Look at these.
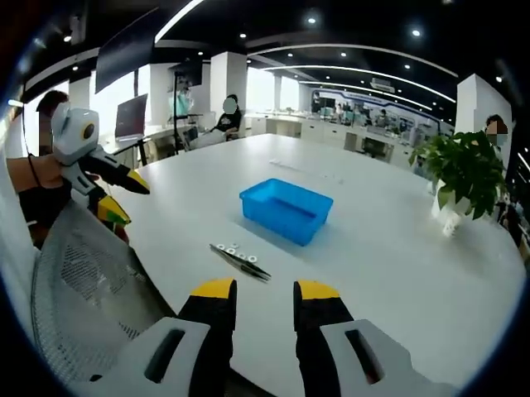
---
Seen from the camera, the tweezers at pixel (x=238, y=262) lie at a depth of 11 in.
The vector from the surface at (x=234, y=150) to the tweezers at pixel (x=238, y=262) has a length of 27 in.
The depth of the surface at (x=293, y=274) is 10 in.
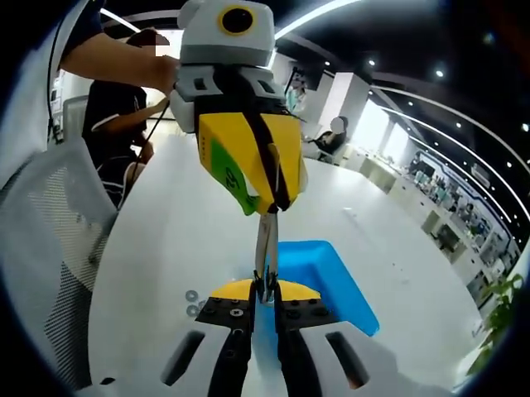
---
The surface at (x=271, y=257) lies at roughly 4 in from the camera.
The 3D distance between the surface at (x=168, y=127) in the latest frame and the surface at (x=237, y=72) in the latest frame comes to 141 in.
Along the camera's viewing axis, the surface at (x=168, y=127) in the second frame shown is 111 in out.
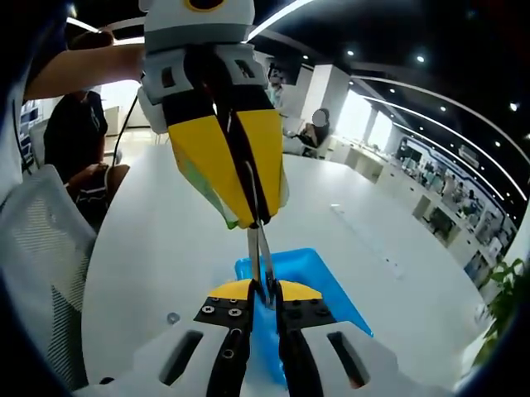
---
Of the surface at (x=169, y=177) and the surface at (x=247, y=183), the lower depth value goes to the surface at (x=247, y=183).
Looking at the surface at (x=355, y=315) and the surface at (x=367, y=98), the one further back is the surface at (x=367, y=98).
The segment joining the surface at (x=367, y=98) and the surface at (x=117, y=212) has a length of 222 in.
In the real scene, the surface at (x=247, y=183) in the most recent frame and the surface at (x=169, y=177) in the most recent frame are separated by 17 in, point to point.
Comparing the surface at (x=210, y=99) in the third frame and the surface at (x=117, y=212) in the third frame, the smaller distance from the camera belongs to the surface at (x=210, y=99) in the third frame.
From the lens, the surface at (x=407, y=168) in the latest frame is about 149 in away.
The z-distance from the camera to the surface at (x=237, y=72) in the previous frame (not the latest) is 4 in.
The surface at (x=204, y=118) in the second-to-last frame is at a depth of 3 in.
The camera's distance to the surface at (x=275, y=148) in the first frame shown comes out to 36 in.
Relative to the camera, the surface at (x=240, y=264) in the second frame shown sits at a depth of 10 in.
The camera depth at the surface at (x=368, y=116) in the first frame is 165 in.
